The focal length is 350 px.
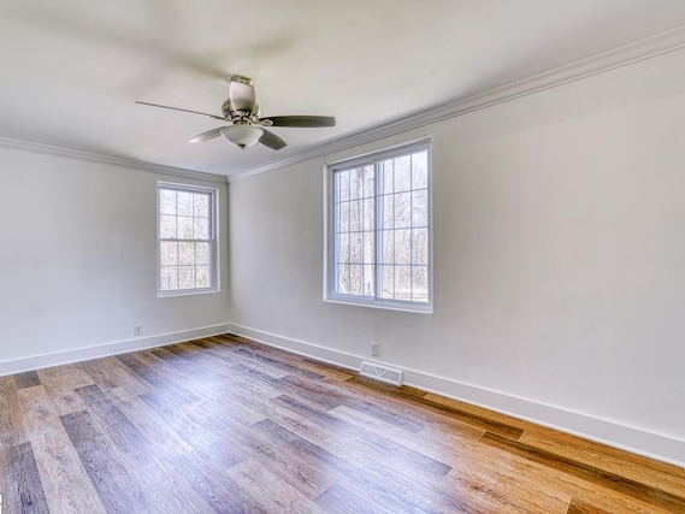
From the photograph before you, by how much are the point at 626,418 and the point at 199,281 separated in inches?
203

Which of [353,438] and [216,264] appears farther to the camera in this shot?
[216,264]

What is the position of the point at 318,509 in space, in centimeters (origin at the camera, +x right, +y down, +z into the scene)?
(-13, 130, 177)

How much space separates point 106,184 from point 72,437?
3.15 meters

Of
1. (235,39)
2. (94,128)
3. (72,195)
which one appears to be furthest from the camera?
(72,195)

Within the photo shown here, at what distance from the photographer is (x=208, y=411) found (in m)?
2.85

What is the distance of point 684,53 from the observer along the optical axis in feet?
7.09

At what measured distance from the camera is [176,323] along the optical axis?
4.99 m

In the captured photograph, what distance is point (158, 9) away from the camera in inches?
68.8

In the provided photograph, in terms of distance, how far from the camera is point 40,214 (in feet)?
12.5

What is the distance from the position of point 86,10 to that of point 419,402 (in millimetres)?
3483

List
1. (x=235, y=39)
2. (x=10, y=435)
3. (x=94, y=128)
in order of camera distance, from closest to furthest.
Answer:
1. (x=235, y=39)
2. (x=10, y=435)
3. (x=94, y=128)

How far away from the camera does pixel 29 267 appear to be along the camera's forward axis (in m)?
3.75

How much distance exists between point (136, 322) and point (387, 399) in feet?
11.6

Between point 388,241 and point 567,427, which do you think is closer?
point 567,427

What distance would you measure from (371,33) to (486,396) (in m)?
2.81

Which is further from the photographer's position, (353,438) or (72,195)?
(72,195)

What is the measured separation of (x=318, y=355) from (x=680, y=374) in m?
3.15

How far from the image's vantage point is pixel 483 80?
262 centimetres

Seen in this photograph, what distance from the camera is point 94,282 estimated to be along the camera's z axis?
4.22 metres

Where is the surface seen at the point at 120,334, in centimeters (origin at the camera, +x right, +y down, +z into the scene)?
(-293, 102, 443)

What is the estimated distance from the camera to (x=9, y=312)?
11.9 ft

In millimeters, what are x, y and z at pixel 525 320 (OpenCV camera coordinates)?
(1410, 495, 2744)
